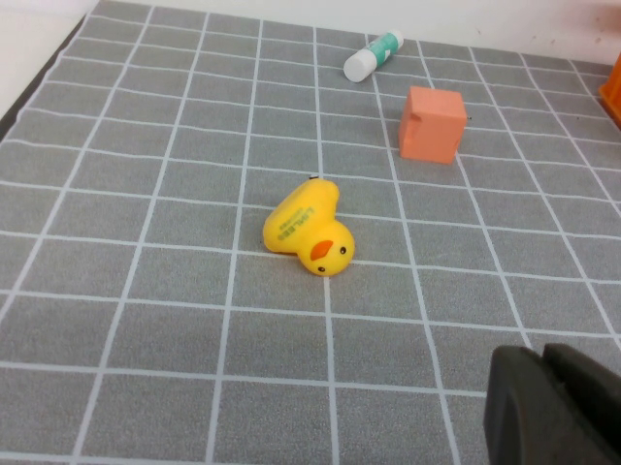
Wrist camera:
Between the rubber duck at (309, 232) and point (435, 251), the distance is eight centimetres.
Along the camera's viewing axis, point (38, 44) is forty-six centimetres out.
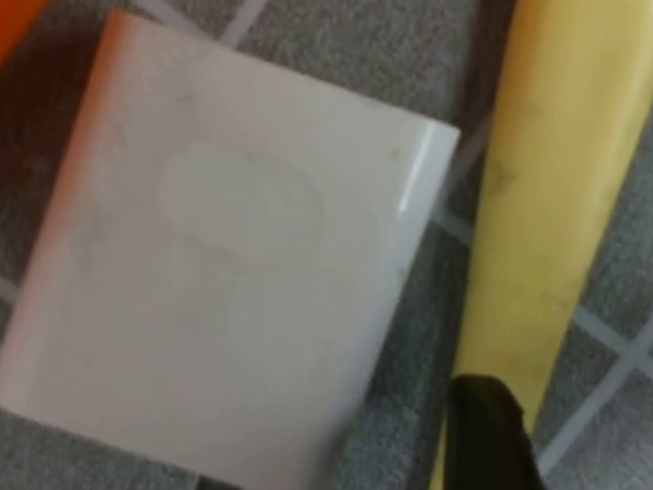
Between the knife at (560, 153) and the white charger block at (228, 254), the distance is five centimetres.
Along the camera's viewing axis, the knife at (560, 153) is twelve centimetres out.
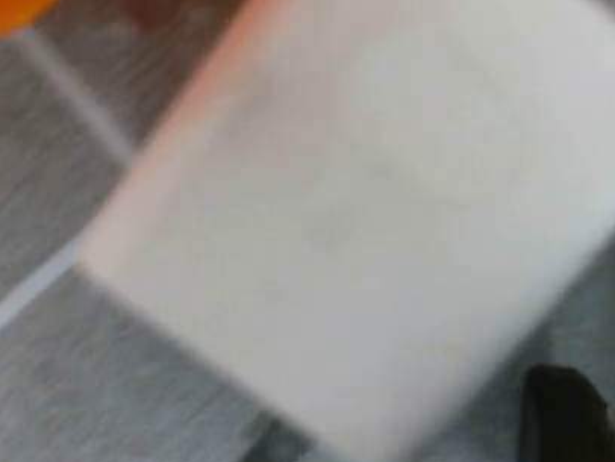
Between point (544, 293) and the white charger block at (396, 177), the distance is two centimetres.
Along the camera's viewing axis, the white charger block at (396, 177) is nine centimetres out.
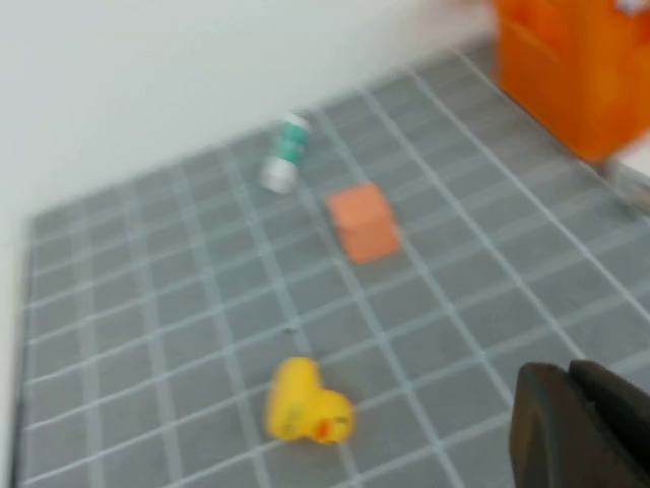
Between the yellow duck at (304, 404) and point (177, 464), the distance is nine centimetres.
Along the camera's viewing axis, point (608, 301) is thirty-eight centimetres out.
